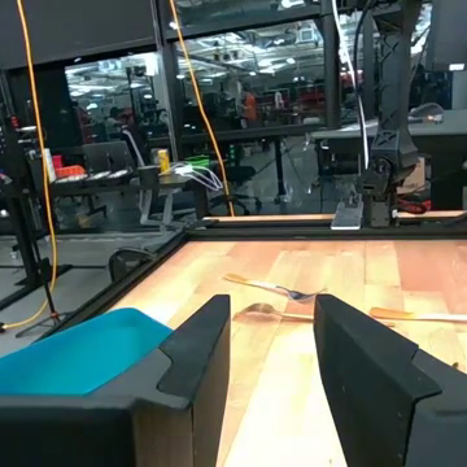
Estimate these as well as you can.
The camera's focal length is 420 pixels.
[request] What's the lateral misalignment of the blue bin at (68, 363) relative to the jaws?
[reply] It's 176 mm to the left.
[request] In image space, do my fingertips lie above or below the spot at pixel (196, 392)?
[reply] The fingertips appear above the spot at pixel (196, 392) in the photo.
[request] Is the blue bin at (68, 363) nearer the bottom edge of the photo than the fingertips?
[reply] Yes.
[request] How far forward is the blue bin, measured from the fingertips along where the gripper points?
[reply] It's 253 mm.
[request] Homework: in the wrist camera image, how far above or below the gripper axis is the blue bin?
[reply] Offset is 206 mm down.
